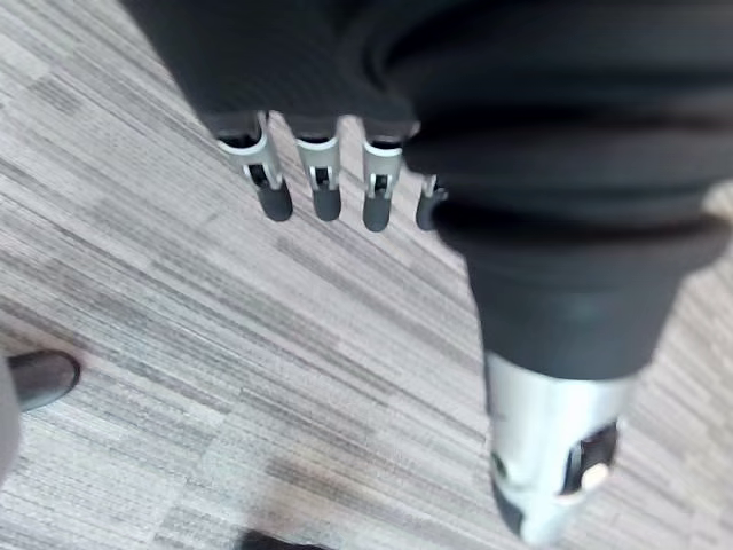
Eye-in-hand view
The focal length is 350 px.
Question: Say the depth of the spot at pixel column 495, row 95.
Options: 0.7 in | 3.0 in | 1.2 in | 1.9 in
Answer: 1.9 in

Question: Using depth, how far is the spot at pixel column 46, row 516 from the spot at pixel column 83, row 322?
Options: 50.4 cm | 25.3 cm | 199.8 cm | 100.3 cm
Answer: 25.3 cm

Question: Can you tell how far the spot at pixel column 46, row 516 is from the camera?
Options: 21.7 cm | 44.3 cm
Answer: 44.3 cm

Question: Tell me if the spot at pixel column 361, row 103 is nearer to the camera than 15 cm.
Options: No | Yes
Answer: Yes

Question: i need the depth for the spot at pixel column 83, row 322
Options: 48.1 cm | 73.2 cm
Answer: 48.1 cm

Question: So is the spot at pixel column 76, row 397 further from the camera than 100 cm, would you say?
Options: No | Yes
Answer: No

